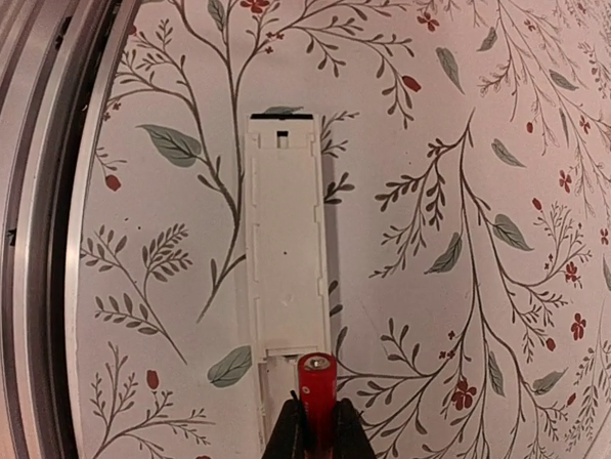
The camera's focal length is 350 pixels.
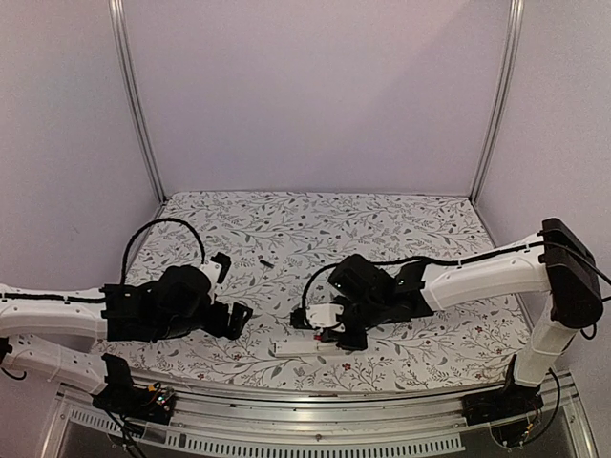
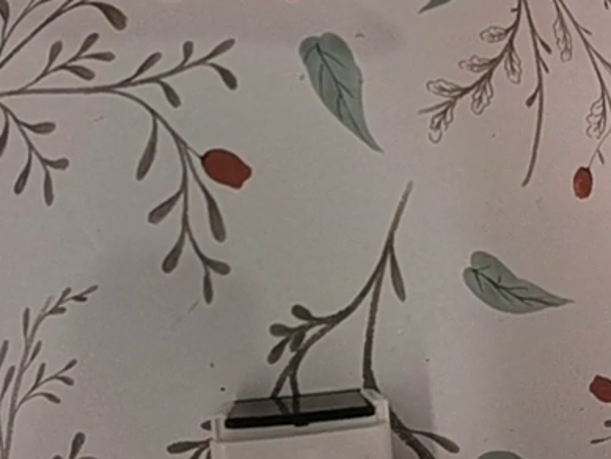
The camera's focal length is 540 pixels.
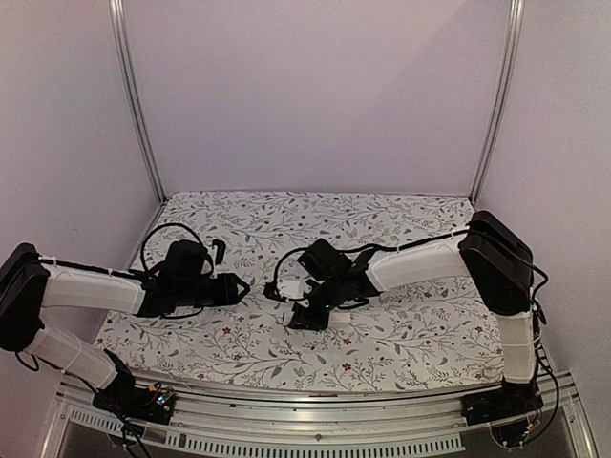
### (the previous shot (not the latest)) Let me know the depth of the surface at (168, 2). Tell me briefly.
Roughly 12.3 centimetres.

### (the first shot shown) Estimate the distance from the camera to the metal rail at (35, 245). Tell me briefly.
Roughly 13.1 centimetres from the viewpoint.

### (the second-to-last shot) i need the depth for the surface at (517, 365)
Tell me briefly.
Somewhere near 10.8 centimetres.

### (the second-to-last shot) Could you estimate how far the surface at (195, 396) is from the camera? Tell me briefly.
Close to 10.4 centimetres.

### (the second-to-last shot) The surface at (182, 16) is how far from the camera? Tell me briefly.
Approximately 12.2 centimetres.

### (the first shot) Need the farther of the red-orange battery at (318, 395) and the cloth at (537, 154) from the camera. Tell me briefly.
My answer is the cloth.

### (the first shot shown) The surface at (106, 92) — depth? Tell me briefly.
Close to 14.4 centimetres.

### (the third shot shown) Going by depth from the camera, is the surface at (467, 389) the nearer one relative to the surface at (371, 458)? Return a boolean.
false

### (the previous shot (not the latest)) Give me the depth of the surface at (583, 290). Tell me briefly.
11.2 centimetres from the camera.

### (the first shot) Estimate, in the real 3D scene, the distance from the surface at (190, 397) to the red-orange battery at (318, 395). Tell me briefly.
Close to 7.6 centimetres.

